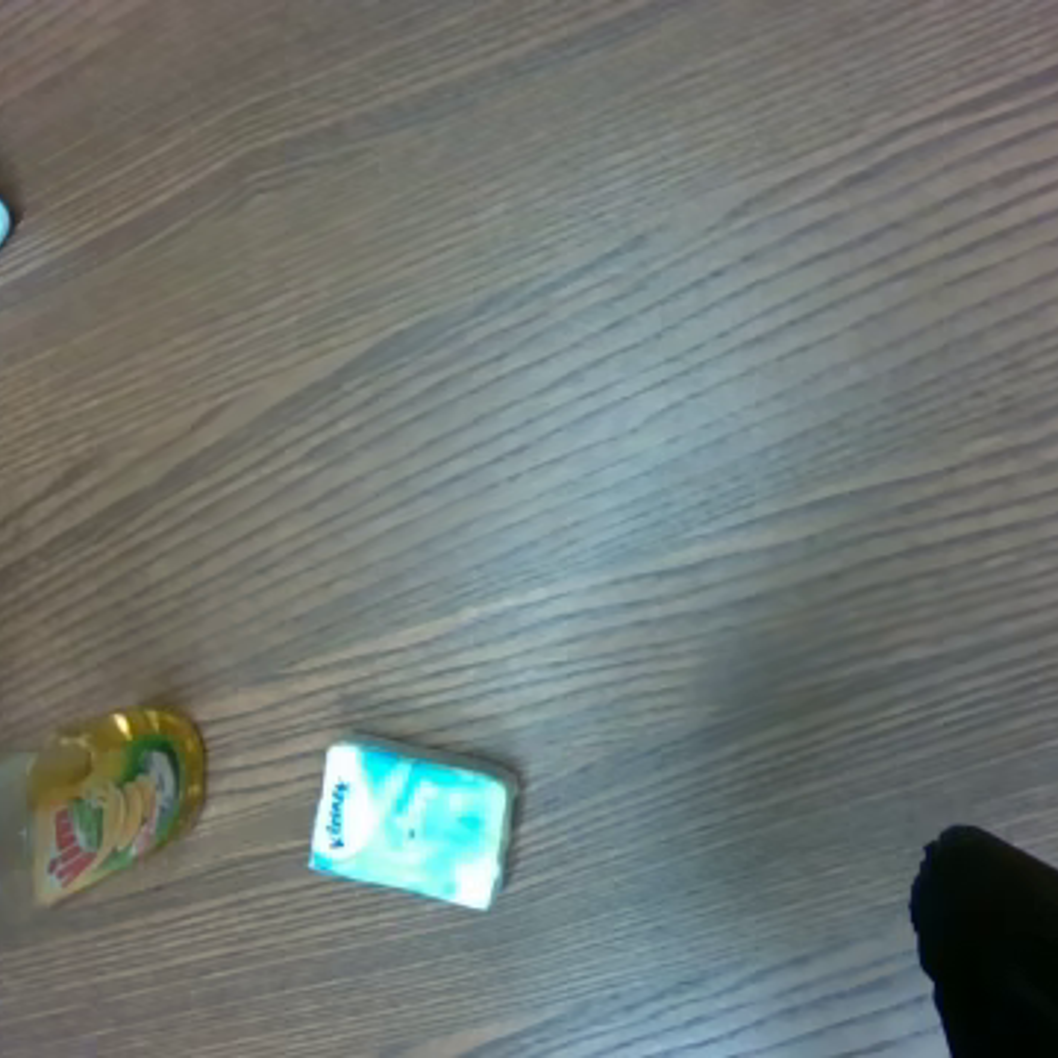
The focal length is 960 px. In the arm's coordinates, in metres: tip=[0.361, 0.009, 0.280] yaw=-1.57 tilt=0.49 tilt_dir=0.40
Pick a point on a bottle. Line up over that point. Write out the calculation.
Bottle: at (66, 809)
Where the gripper would land: (617, 629)
Error right in the picture ≈ -0.182 m
Error up in the picture ≈ -0.059 m
Picture right, in the arm's axes = (cos(yaw), sin(yaw)) = (cos(-1.57), sin(-1.57)) = (0.001, -1.000)
Picture up, in the arm's axes = (-sin(yaw), cos(yaw)) = (1.000, 0.001)
Move = error right × picture right + error up × picture up = -0.182 × (0.001, -1.000) + (-0.059) × (1.000, 0.001) = (-0.059, 0.182) m
Target = tip + move = (0.361, 0.009) + (-0.059, 0.182) = (0.302, 0.191) m
Distance to move = √((-0.059)² + 0.182²) = 0.191 m
Already lined up (within 0.02 m)? 0.191 ≥ 0.02, so no
